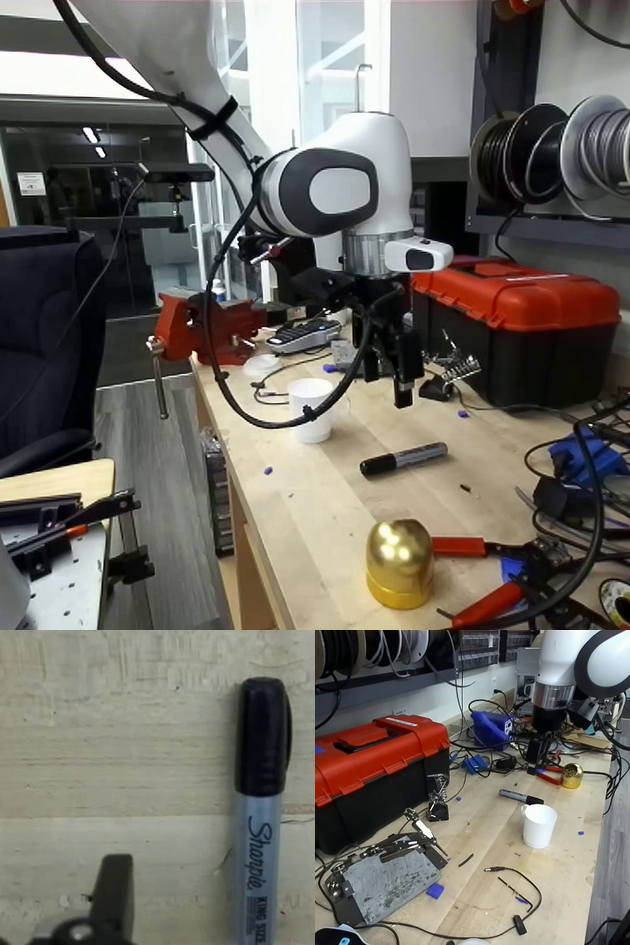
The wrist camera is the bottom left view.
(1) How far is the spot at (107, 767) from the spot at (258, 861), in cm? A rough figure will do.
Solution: 8
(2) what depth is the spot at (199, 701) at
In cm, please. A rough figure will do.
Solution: 27
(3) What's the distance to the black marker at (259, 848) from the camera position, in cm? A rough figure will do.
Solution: 27
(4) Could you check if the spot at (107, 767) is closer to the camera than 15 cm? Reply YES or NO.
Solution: NO
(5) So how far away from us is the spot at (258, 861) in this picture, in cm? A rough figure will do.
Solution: 27
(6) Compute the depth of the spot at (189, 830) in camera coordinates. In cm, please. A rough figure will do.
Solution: 29
